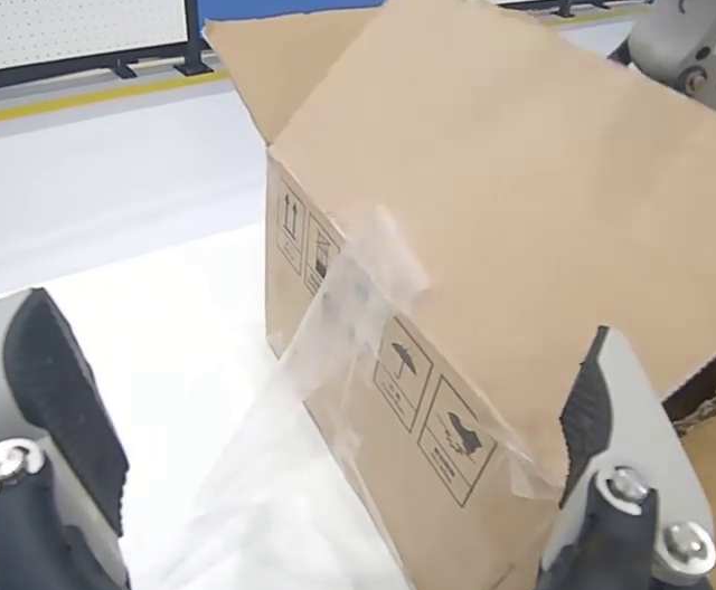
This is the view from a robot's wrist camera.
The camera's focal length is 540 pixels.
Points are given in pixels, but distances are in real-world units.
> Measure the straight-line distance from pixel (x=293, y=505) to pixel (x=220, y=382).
104 mm
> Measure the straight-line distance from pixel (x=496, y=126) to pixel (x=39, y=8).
2280 mm
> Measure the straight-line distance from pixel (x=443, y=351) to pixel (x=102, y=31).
2400 mm
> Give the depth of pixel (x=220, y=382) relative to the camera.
373 mm
